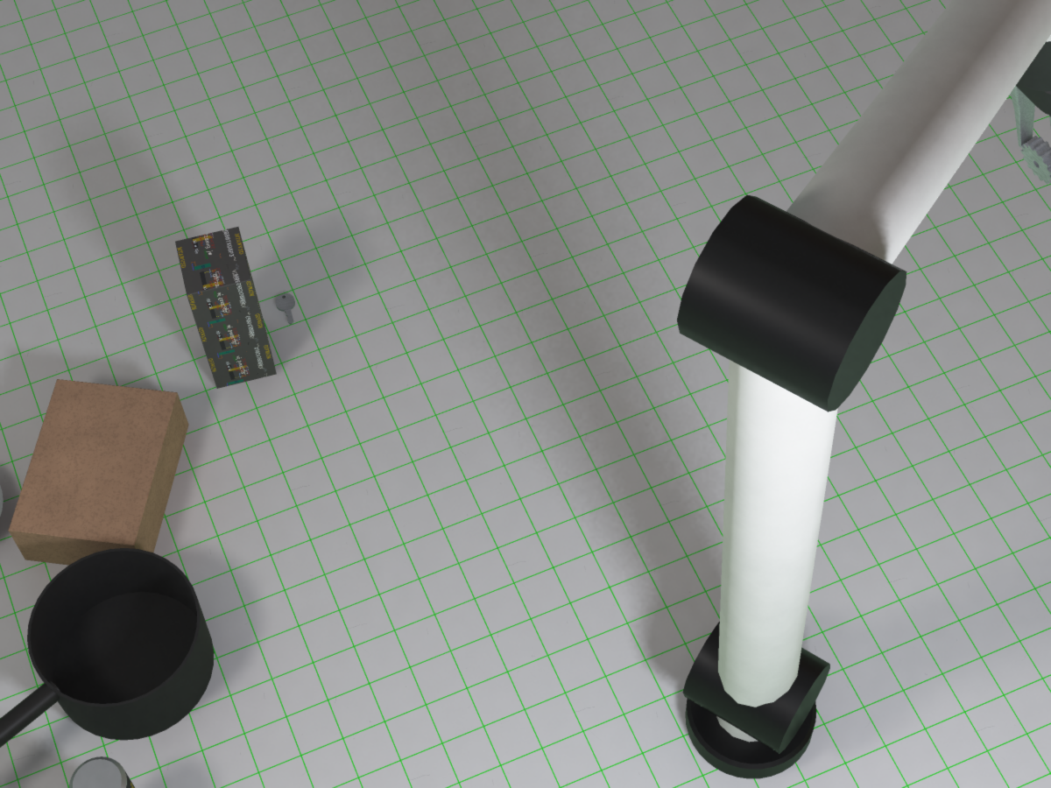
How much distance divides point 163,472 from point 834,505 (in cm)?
71.3

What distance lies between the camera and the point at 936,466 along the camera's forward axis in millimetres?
2031

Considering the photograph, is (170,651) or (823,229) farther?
(170,651)

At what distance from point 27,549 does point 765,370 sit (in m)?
1.082

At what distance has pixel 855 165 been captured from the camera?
1.205 meters

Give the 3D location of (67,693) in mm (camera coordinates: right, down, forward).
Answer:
(-464, 304, 1920)

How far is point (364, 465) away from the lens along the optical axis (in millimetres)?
2053

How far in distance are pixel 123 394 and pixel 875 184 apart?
1.065 metres

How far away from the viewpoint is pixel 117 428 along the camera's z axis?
2.005 m

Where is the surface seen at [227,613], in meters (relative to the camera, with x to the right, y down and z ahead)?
(-0.310, 0.228, 1.966)

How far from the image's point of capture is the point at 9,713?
180.7cm

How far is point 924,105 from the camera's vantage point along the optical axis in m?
1.258

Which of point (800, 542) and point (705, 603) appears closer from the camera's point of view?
point (800, 542)

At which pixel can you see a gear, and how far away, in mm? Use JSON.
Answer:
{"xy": [1038, 158], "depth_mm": 1756}

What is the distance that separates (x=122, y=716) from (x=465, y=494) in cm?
43.2

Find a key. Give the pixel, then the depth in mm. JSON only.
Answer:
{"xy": [285, 306], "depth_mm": 2160}

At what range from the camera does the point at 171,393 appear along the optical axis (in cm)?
202.5

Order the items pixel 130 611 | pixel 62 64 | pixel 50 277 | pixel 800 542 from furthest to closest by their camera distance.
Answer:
pixel 62 64 > pixel 50 277 > pixel 130 611 > pixel 800 542

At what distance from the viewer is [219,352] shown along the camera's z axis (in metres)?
2.051
